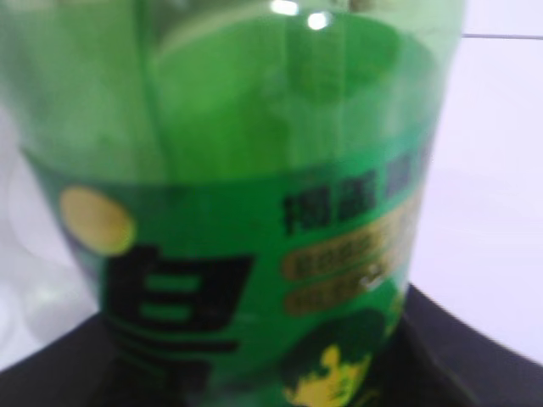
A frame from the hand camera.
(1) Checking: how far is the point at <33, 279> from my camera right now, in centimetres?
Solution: About 21.6 centimetres.
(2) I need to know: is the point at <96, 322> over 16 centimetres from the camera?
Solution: No.
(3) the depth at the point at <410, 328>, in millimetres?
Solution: I'd estimate 77 millimetres.
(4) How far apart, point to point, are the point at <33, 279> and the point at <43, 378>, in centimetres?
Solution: I'd say 18.1 centimetres.
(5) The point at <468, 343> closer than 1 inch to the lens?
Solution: No.
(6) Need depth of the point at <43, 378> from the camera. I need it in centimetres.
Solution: Looks like 6.1 centimetres.
